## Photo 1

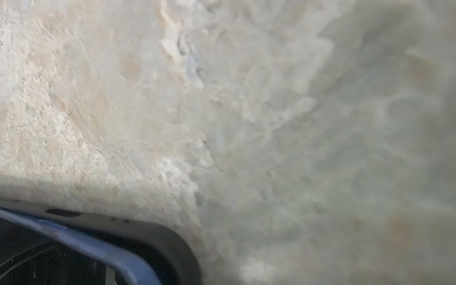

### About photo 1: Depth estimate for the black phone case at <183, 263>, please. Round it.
9 centimetres

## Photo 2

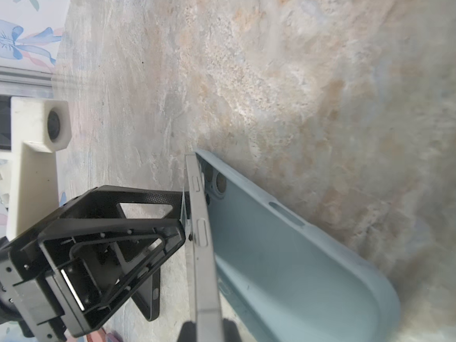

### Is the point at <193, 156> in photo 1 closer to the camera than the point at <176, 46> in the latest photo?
yes

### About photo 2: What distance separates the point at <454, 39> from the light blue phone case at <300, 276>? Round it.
11 centimetres

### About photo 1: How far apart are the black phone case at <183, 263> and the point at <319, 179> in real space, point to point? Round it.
4 centimetres

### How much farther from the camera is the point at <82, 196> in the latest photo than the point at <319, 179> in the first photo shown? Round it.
12 centimetres

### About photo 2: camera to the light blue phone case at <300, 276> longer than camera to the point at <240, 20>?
no

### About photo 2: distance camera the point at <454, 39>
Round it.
9 centimetres

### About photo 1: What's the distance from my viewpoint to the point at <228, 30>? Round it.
8 centimetres

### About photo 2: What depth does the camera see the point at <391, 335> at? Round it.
11 centimetres

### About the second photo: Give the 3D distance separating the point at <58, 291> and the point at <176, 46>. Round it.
19 centimetres

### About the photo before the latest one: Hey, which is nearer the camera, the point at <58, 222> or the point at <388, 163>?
the point at <388, 163>

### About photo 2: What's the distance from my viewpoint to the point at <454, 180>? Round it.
10 centimetres

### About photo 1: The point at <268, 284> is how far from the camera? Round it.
8 centimetres

